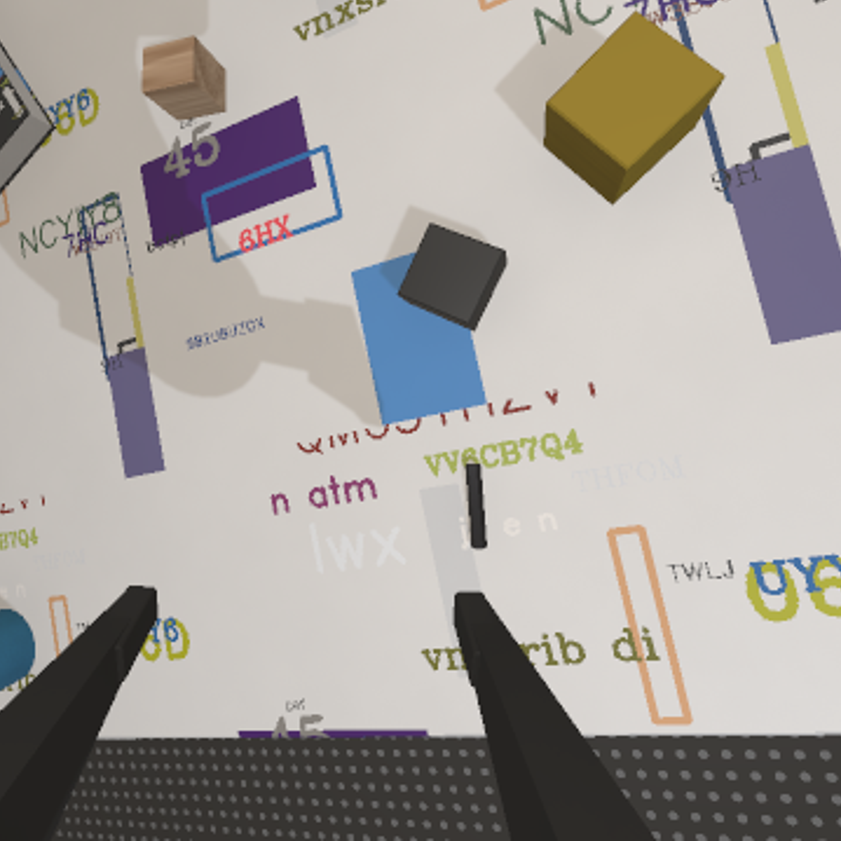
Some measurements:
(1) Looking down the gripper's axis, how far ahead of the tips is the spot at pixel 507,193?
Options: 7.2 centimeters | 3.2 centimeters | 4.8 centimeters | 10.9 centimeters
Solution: 10.9 centimeters
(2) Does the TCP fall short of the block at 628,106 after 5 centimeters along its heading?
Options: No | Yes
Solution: Yes
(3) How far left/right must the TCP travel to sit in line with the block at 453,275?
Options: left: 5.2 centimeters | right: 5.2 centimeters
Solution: right: 5.2 centimeters
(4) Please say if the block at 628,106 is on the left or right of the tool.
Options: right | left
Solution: right
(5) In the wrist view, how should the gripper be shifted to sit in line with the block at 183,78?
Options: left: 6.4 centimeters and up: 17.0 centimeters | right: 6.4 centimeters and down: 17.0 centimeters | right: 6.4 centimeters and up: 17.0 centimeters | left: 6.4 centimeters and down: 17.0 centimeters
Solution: left: 6.4 centimeters and up: 17.0 centimeters
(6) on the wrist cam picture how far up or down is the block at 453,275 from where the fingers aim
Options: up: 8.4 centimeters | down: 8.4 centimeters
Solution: up: 8.4 centimeters
